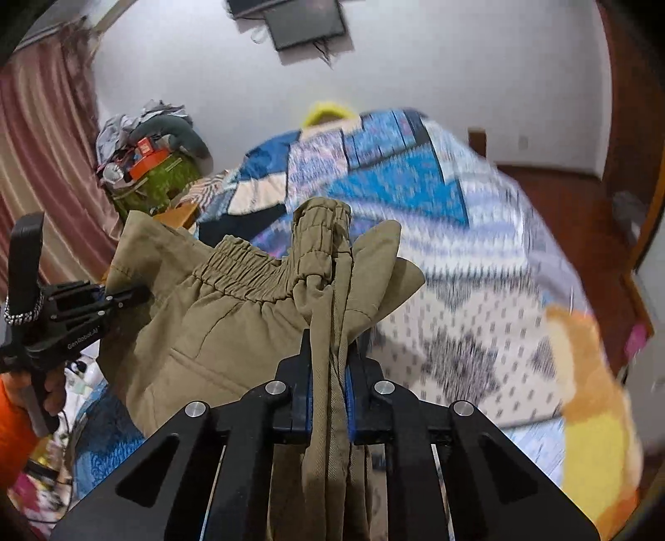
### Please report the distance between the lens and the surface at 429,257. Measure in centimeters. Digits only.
35.8

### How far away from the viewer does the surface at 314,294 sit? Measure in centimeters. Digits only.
13.7

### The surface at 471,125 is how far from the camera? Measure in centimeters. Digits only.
117.6

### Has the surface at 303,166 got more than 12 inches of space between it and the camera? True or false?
True

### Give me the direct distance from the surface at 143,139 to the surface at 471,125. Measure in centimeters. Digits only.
204.0

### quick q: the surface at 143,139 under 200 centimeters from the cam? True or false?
True

